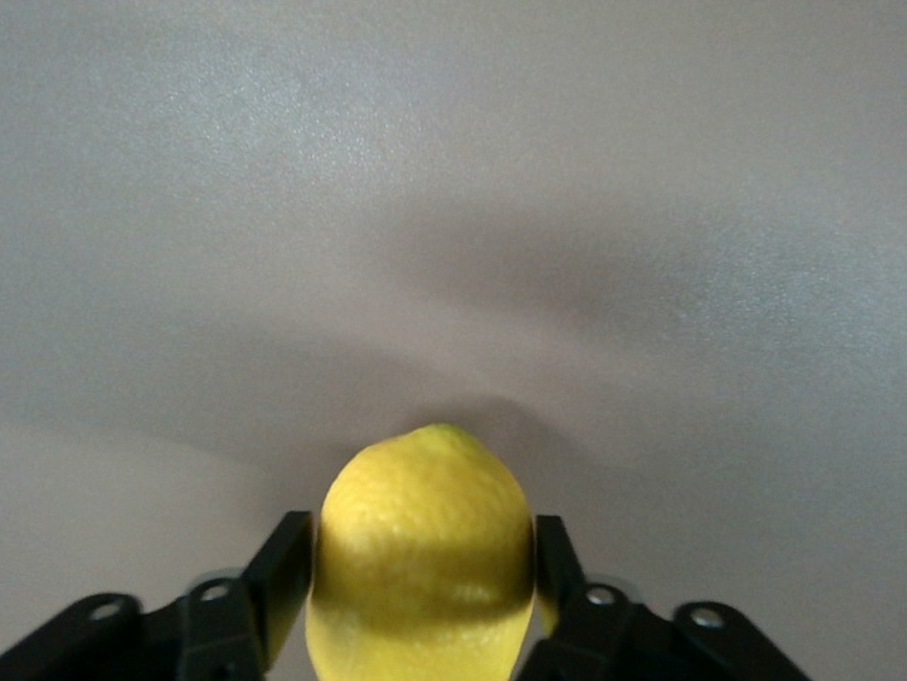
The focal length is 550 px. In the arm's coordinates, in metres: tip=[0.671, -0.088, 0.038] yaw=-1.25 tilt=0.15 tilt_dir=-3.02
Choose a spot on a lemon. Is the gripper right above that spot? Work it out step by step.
Lemon: at (423, 588)
Where the gripper would land: (423, 554)
Offset right in the image ~ 0.004 m
Offset up in the image ~ 0.015 m (measured parallel to the ground, though from here the point appears below the landing spot)
Image right, in the arm's axes = (cos(yaw), sin(yaw)) = (cos(-1.25), sin(-1.25)) = (0.315, -0.949)
Image up, in the arm's axes = (-sin(yaw), cos(yaw)) = (0.949, 0.315)
Move = offset right * image right + offset up * image up = 0.004 * (0.315, -0.949) + 0.015 * (0.949, 0.315) = (0.015, 0.001) m
Goal = tip + move = (0.671, -0.088) + (0.015, 0.001) = (0.686, -0.087) m
Distance to move = sqrt(0.015**2 + 0.001**2) = 0.015 m
Lined up (within 0.02 m)? 0.015 < 0.02, so yes
